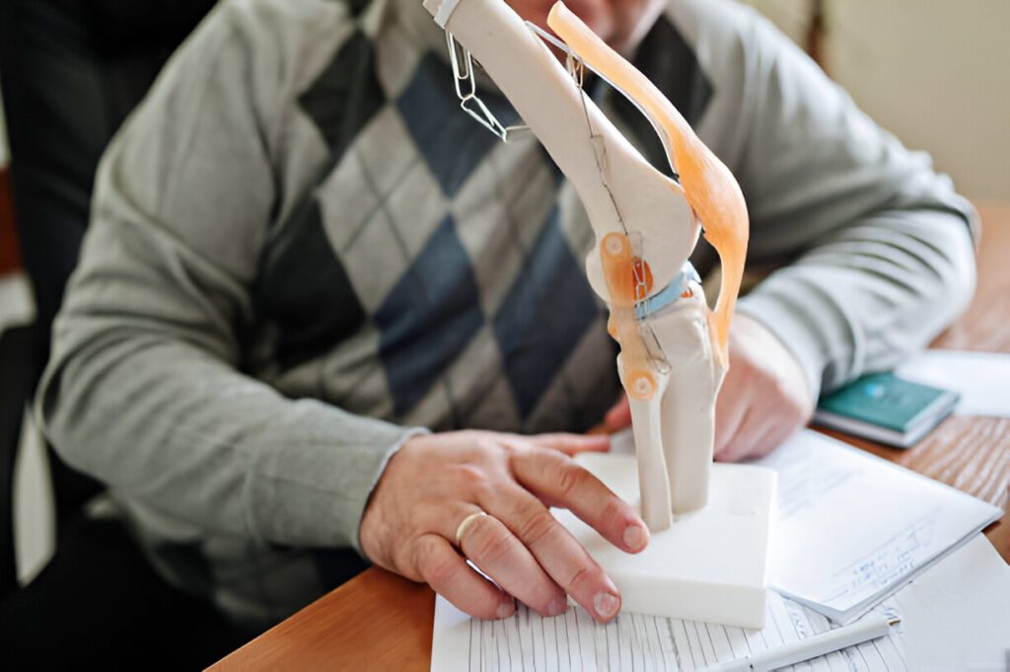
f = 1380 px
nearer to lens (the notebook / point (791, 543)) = point (791, 543)
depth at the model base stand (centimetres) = 74.6
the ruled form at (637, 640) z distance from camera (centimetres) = 71.7
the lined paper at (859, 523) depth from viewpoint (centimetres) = 79.0
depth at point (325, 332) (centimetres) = 101.9
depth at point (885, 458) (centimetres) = 86.6
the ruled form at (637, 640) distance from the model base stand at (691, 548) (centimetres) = 6.1
